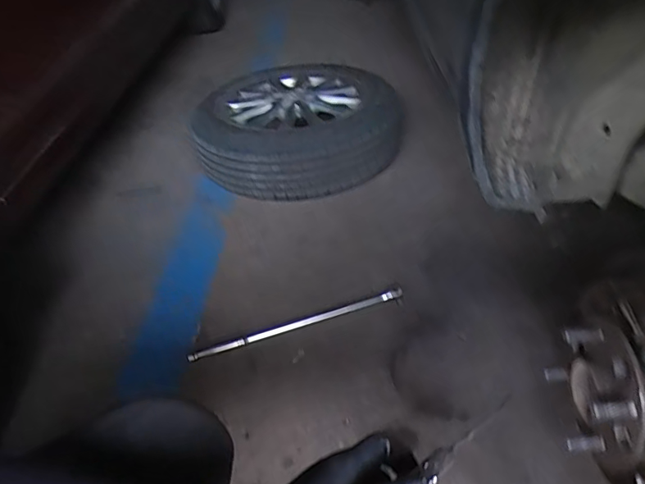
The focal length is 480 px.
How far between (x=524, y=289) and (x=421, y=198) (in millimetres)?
323

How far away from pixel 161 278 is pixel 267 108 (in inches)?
21.36

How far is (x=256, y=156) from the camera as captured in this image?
47.33 inches

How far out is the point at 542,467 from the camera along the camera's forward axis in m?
0.676

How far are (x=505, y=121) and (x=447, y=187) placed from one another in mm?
395

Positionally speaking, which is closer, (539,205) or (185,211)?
(539,205)

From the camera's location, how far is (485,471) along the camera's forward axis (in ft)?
2.222

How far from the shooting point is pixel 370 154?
1.248 m

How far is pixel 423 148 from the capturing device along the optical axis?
48.91 inches

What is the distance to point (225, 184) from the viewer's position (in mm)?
1326

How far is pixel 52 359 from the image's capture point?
0.924 metres

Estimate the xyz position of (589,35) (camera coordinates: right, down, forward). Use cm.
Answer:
(34.0, -26.2, 61.1)

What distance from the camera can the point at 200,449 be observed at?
1.445 ft

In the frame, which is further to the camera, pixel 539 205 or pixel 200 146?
pixel 200 146

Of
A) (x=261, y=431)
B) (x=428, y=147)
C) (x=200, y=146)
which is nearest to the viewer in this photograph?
(x=261, y=431)

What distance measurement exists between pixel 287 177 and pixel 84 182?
0.656 m

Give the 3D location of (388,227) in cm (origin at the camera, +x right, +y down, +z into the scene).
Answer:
(15.2, -3.2, 110.0)

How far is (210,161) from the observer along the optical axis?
1353 mm

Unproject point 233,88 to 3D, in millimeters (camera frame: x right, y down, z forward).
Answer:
(-273, -475, 1544)

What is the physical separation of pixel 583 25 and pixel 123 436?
69.0 centimetres

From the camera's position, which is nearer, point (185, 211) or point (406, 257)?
point (406, 257)

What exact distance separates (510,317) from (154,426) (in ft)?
2.240

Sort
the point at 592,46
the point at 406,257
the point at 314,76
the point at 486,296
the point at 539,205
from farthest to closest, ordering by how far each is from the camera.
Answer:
the point at 314,76 > the point at 406,257 > the point at 486,296 > the point at 539,205 > the point at 592,46
